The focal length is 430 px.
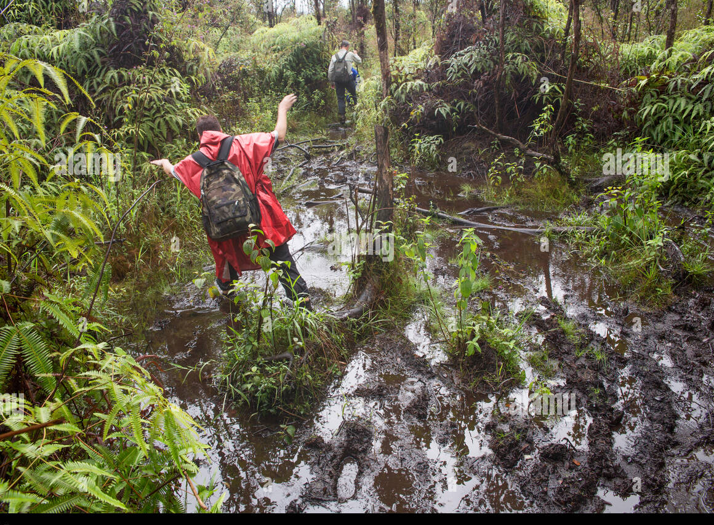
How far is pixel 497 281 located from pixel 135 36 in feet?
21.2

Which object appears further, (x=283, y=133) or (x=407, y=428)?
(x=283, y=133)

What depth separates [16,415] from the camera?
136 centimetres

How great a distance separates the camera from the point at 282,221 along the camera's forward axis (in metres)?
3.87

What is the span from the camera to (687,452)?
2572 mm

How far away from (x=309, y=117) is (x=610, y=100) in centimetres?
692

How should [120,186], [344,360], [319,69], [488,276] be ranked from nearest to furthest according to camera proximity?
[344,360] → [488,276] → [120,186] → [319,69]

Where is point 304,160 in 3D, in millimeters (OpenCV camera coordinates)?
(-1115, -2153, 9112)

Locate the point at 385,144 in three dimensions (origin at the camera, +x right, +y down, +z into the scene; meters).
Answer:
(0.26, -1.10, 4.00)

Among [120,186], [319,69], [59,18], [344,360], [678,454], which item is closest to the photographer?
[678,454]

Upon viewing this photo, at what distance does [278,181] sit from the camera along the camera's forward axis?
316 inches

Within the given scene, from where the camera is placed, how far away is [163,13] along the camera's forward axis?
6837 mm

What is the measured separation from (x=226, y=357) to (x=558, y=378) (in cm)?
266

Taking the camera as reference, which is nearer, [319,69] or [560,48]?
[560,48]

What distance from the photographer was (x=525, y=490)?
8.09 feet

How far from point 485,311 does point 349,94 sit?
30.6ft

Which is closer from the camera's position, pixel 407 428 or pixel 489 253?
pixel 407 428

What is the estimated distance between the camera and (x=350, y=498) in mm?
2521

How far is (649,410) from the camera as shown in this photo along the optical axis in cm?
292

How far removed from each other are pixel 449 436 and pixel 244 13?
16619 mm

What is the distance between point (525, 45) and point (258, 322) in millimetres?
7329

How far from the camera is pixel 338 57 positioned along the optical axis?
1002cm

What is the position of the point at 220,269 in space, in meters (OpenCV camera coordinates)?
(-1.28, 0.07, 3.99)
